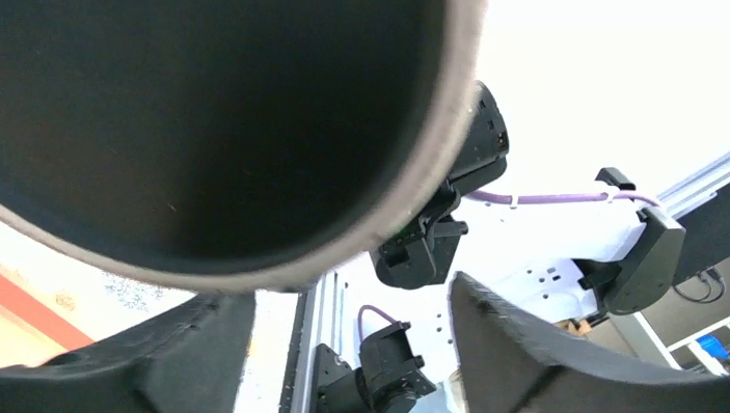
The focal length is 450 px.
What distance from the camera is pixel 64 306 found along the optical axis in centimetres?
35.7

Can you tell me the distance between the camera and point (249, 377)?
1.561 feet

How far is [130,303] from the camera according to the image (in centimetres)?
41.2

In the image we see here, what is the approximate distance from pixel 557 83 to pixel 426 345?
460 millimetres

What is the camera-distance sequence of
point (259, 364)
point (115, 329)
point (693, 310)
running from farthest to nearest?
point (693, 310), point (259, 364), point (115, 329)

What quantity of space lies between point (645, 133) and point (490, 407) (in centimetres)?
79.3

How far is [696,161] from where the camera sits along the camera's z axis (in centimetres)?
76.0

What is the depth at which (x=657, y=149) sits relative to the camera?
0.749 meters

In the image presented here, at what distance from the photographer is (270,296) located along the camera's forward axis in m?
0.615

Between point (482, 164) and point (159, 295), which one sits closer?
point (482, 164)

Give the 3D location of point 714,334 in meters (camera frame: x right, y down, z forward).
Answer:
(2.795, 1.026, 3.545)

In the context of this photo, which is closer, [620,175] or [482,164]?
[482,164]

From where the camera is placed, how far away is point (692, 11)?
2.156ft

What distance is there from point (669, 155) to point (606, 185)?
0.423 metres

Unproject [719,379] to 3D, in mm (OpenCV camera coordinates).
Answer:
(30, 15, 38)

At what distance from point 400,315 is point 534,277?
0.448 metres

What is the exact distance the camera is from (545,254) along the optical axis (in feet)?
1.293

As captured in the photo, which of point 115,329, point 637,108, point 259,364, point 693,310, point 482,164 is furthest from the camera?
point 693,310

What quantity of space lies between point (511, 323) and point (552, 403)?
0.113 ft

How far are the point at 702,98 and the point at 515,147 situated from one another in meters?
0.296

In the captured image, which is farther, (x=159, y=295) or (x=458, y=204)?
(x=159, y=295)

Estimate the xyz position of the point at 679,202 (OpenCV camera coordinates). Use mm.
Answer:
(539, -6, 769)

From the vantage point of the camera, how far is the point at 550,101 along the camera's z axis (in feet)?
2.319
